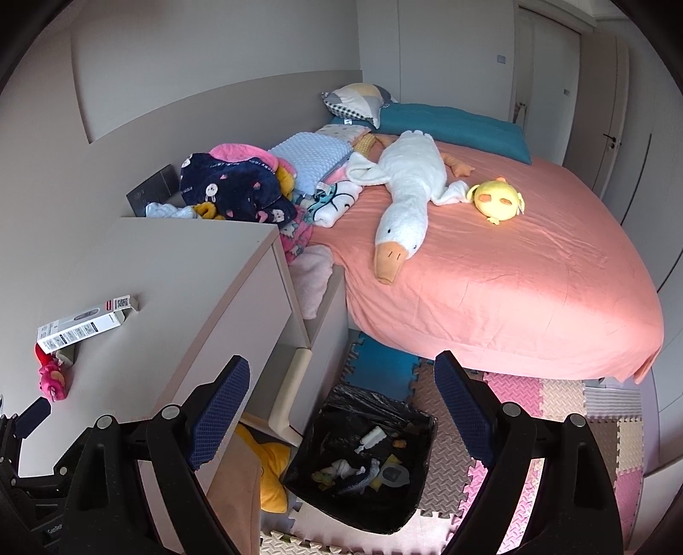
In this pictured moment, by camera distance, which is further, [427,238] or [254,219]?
[427,238]

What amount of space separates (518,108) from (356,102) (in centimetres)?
291.6

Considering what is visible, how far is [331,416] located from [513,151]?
72.03 inches

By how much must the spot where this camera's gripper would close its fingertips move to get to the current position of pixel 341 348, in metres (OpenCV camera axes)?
(-0.003, 0.181, 0.785)

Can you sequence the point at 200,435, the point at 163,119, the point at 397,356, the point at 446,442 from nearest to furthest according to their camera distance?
the point at 200,435, the point at 163,119, the point at 446,442, the point at 397,356

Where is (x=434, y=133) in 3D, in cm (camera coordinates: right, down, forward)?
(60.2, -99.6, 142.3)

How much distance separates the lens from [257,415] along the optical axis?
0.478 meters

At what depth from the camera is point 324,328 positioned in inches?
26.32

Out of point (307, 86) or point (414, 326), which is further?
point (307, 86)

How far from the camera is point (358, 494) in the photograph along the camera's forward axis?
61.9cm

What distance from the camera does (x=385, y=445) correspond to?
2.439ft

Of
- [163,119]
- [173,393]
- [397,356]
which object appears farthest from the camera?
[397,356]

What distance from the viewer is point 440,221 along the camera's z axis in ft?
2.664

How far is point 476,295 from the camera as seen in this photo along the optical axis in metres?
0.672

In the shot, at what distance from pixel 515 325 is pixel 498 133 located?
4.571 feet

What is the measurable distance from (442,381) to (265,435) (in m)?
0.907

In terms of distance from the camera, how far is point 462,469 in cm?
65.9

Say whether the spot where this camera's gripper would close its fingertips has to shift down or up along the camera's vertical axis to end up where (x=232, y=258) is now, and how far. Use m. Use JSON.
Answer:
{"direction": "up", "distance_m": 0.073}

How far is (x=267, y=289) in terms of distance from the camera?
1.195 feet

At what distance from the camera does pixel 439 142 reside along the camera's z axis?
1.433m

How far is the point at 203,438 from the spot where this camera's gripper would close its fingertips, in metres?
0.079

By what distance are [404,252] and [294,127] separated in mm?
1000

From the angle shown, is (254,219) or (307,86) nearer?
(254,219)

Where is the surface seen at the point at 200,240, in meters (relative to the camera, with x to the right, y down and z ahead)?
(-0.206, -0.068, 0.341)

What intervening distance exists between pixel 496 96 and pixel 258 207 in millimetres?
2761

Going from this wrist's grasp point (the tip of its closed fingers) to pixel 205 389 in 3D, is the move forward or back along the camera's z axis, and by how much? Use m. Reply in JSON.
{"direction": "back", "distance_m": 0.046}

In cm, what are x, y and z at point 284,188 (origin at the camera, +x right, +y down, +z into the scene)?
(-15.3, -26.5, 66.3)
